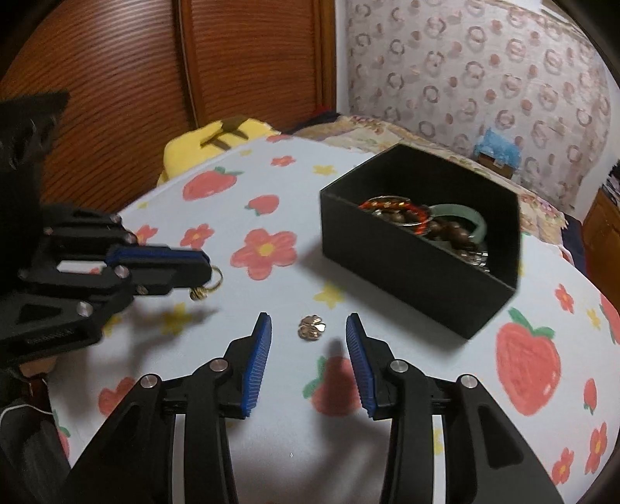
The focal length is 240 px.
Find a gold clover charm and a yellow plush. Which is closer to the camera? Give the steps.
Gold clover charm: at (310, 327), depth ≈ 14.2 cm
Yellow plush: at (217, 135), depth ≈ 57.9 cm
Comparison: 14.2 < 57.9
Closer: gold clover charm
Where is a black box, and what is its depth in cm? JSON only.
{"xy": [407, 279], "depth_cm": 13.5}
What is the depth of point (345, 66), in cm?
161.0
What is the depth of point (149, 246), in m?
0.108
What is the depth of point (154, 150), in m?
0.647
